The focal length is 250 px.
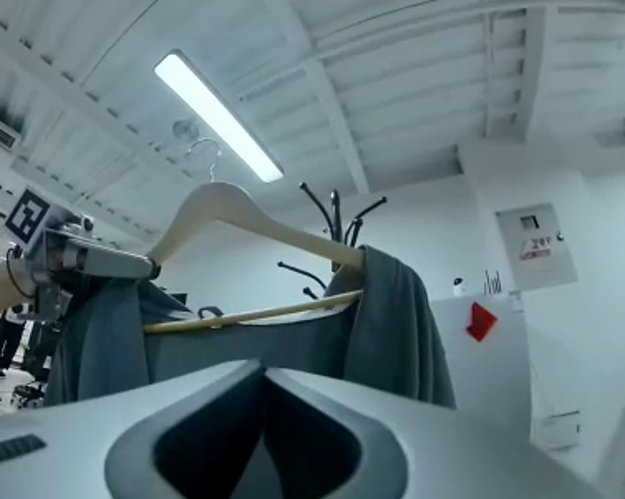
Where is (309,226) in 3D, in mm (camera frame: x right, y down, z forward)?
(-29, -223, 2411)

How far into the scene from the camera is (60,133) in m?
1.531

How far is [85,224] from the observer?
0.740 feet

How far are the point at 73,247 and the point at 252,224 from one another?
0.651 ft

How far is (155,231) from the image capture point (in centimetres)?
342.9

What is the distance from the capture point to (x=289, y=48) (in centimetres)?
128.1

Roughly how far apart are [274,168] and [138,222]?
9.201 ft

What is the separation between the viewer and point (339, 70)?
1.443 metres

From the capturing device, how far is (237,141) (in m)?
1.482

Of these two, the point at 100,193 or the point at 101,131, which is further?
the point at 100,193

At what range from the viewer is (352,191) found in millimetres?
2398

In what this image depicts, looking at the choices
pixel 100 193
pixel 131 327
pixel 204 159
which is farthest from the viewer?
pixel 100 193

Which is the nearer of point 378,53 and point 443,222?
point 378,53

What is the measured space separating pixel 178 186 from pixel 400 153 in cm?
211.9

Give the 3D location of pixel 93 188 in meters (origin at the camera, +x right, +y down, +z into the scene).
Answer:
(-2.738, -0.797, 2.360)

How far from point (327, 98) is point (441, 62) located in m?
0.805

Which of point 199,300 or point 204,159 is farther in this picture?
point 199,300

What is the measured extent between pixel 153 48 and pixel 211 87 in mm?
608

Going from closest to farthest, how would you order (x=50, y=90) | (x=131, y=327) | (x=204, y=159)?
(x=131, y=327)
(x=50, y=90)
(x=204, y=159)

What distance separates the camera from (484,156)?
5.945ft

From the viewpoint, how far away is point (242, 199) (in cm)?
26.2

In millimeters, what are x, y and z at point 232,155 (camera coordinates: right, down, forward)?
(-703, -870, 2105)

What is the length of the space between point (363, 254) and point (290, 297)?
1.951m
